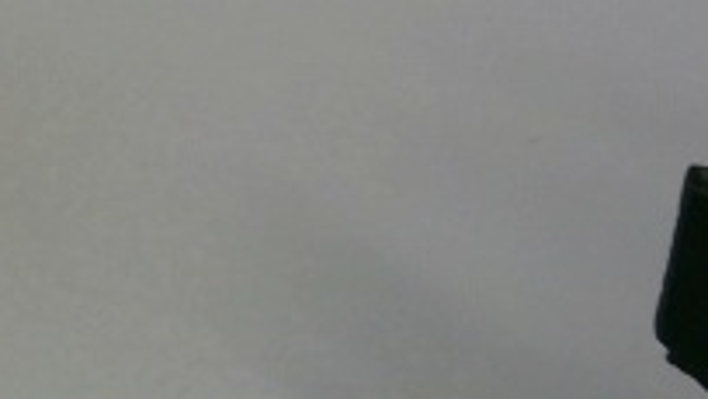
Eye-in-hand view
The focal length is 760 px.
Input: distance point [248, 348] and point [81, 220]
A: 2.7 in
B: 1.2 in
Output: A
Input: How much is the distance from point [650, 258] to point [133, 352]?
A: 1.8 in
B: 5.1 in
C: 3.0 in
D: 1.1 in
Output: B
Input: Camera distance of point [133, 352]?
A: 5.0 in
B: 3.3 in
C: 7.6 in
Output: C
